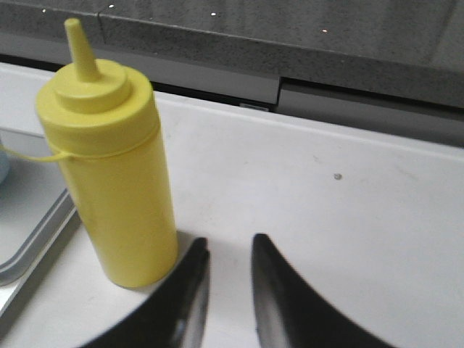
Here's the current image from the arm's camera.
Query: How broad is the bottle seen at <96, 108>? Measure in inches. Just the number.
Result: 2
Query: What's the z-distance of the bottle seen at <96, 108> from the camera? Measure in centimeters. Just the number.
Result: 17
